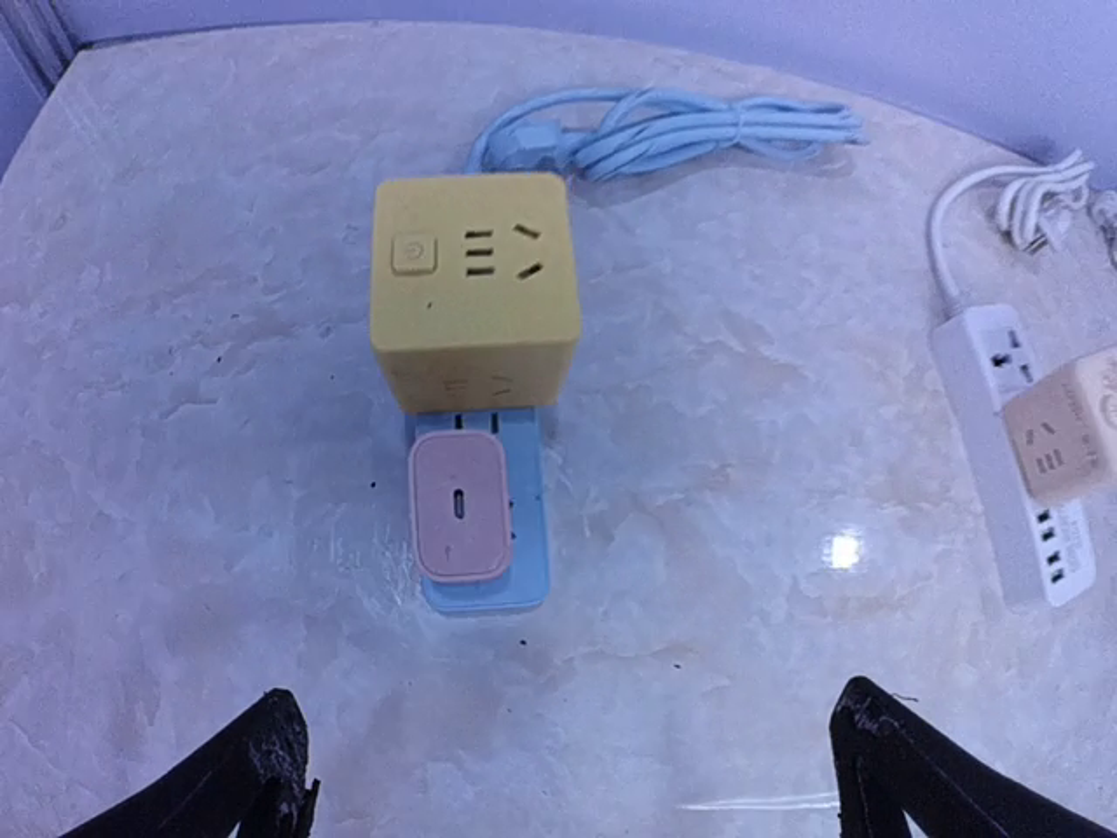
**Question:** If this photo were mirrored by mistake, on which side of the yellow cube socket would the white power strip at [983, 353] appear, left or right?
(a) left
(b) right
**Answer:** a

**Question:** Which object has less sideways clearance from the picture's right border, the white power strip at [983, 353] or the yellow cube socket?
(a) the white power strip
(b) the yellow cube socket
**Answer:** a

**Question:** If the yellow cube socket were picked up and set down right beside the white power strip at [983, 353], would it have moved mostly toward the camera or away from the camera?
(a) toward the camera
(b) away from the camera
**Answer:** b

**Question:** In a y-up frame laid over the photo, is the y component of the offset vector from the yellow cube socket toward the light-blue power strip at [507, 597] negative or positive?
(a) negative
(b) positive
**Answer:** a

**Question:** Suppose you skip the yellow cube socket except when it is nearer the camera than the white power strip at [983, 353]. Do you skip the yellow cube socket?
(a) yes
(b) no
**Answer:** b

